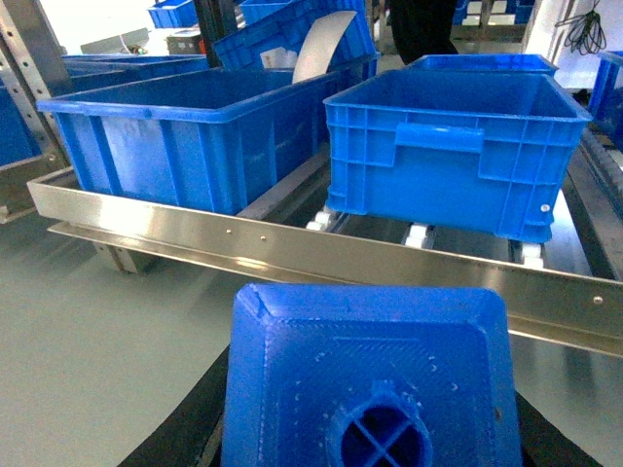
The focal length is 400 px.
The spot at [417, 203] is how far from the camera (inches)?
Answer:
The spot at [417, 203] sits about 21.8 inches away.
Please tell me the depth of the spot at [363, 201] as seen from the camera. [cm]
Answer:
57.8 centimeters or so.
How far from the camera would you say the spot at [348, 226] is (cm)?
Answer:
Estimated at 61.6 centimeters.
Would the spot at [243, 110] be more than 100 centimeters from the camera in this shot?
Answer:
Nope
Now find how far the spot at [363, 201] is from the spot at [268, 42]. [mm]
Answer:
620 millimeters
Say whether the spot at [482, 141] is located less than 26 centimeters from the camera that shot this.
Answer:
Nope
